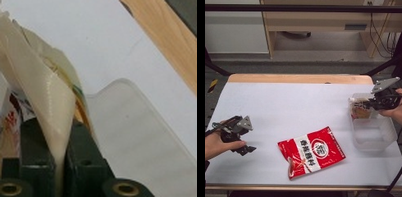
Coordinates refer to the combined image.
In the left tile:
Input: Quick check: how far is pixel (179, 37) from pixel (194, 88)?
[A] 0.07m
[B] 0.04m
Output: [A] 0.07m
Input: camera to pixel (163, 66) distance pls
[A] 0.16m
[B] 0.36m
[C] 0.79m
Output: [B] 0.36m
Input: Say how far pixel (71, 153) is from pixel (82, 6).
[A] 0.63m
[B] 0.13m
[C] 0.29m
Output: [C] 0.29m
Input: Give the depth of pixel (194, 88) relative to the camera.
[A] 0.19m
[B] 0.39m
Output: [B] 0.39m
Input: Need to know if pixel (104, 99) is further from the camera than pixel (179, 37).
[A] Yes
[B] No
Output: [B] No
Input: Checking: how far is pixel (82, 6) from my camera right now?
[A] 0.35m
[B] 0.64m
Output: [A] 0.35m
